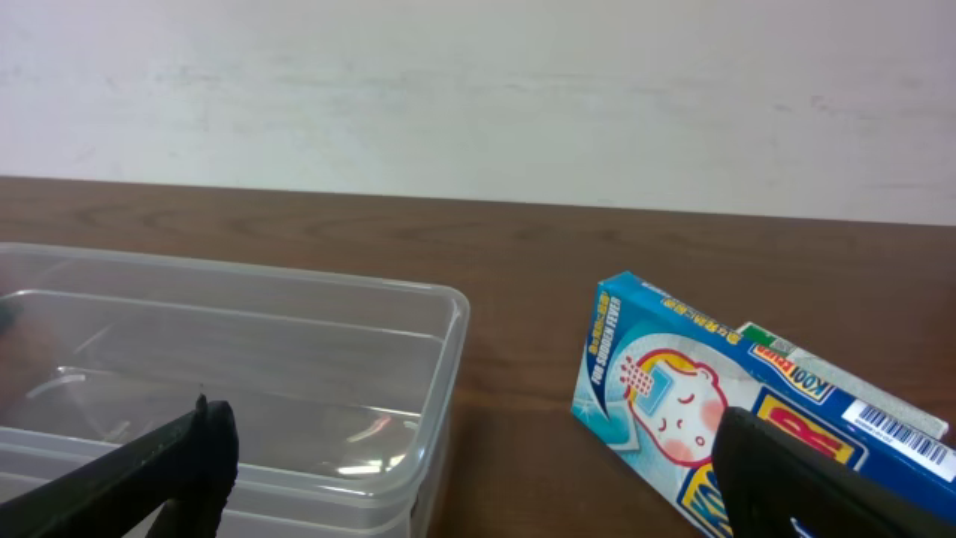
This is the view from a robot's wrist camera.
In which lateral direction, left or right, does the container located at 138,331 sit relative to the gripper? Left
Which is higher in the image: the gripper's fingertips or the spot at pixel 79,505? The gripper's fingertips
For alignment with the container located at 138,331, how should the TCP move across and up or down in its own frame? 22.2 cm to the left, then 9.9 cm down
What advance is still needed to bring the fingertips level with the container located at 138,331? Approx. 19.7 cm
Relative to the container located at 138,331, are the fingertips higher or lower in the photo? Lower
